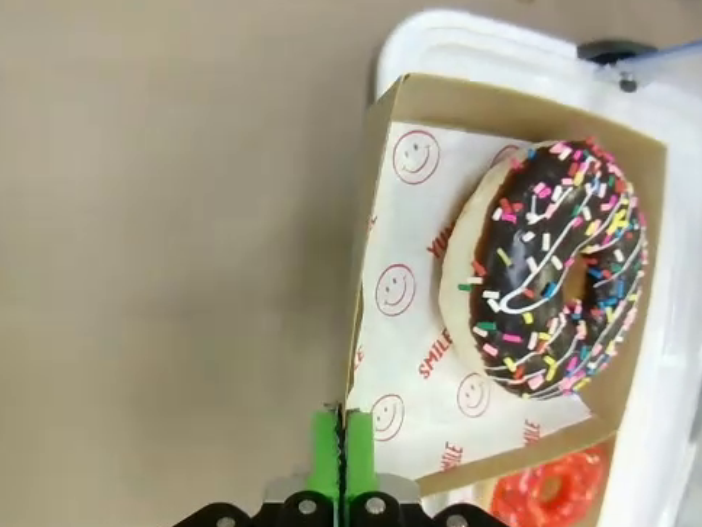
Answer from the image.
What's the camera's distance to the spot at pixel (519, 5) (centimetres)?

31.3 cm

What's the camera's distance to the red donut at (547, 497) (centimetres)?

31.4 cm

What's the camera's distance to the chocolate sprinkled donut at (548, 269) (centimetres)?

16.0 cm

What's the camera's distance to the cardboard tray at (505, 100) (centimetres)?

16.0 cm

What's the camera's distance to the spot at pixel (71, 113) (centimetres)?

25.6 cm

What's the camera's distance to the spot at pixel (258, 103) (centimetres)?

28.0 cm

